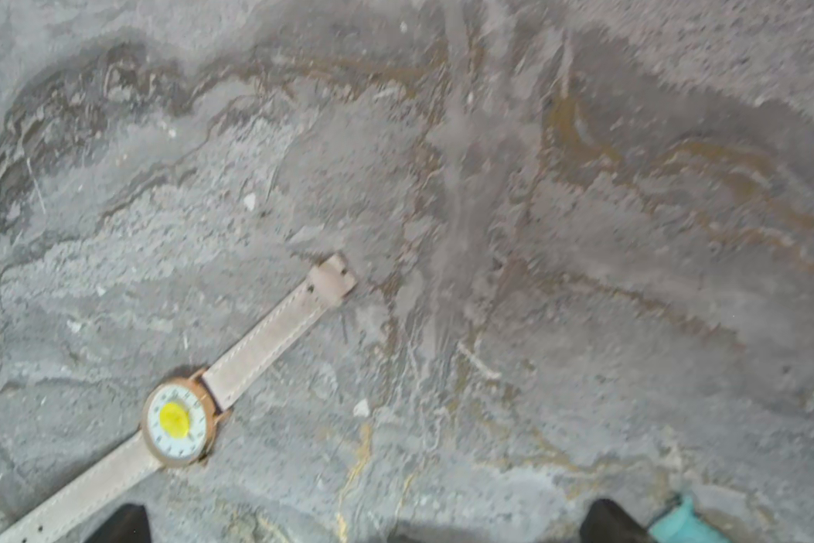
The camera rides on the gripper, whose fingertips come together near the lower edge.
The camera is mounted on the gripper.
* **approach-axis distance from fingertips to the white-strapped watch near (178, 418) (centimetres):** 9.0
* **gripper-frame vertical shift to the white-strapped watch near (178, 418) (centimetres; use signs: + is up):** -6.1
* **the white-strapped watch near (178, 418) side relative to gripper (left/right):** left
